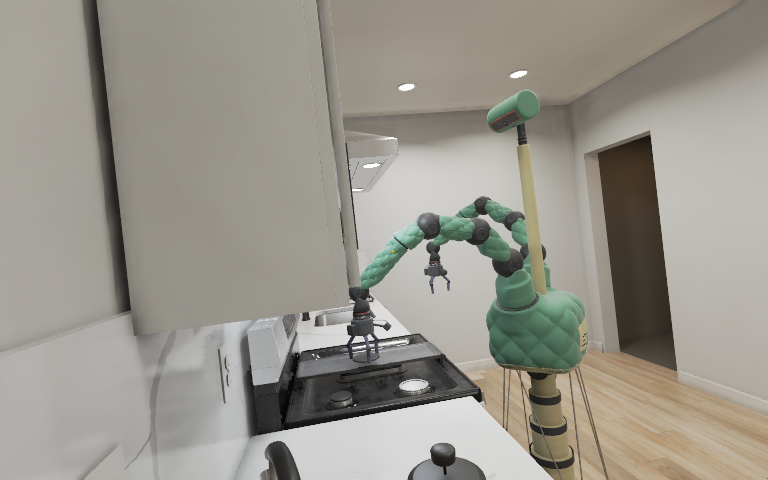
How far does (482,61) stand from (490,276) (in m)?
2.031

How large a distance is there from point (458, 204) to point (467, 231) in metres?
2.517

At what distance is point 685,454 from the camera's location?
2.152 meters

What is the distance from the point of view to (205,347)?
0.757 m

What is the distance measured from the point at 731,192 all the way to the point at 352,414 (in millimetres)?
2914

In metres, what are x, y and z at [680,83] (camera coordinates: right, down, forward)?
(2.177, -1.149, 2.776)

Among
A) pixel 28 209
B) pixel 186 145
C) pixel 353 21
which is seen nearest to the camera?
pixel 28 209

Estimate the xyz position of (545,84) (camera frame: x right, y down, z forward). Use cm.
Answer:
(143.7, -138.4, 336.5)

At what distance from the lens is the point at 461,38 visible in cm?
239.9

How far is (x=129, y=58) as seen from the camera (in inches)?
19.58

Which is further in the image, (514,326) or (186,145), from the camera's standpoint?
(514,326)

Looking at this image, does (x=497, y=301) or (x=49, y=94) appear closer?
(x=49, y=94)

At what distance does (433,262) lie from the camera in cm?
203.7

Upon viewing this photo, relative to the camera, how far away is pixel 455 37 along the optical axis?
2378mm

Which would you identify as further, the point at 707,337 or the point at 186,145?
the point at 707,337

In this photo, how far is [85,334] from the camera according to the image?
1.303 ft

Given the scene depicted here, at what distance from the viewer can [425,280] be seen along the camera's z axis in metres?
3.744

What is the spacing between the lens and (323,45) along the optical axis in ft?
1.817

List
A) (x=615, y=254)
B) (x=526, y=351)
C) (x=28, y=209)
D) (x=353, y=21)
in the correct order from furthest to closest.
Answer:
1. (x=615, y=254)
2. (x=353, y=21)
3. (x=526, y=351)
4. (x=28, y=209)

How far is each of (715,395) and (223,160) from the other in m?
3.683

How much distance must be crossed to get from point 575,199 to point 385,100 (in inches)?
89.67

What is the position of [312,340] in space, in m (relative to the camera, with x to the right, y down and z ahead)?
(-0.381, 0.536, 2.017)

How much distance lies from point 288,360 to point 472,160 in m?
3.049
